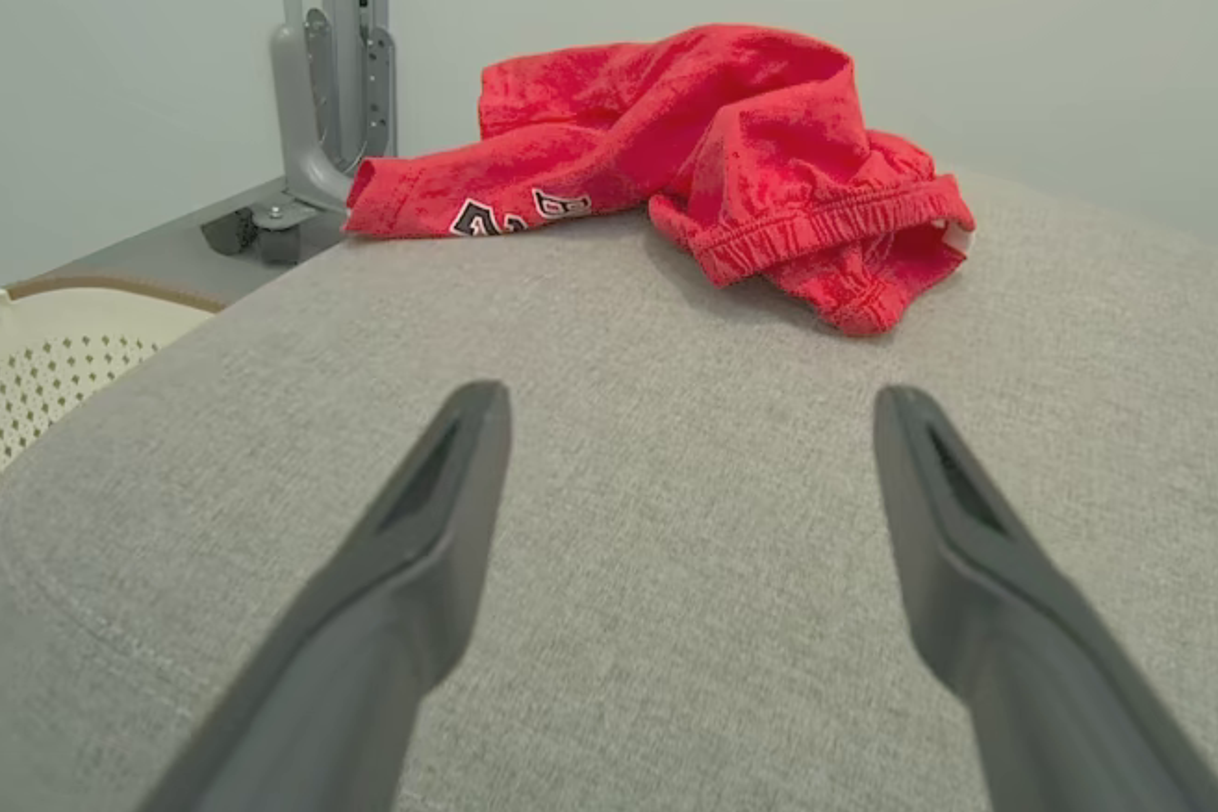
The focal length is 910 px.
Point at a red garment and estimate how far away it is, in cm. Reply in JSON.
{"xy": [751, 177], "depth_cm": 33.9}
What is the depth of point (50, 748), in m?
0.245
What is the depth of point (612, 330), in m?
0.340
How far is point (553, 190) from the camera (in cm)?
39.3
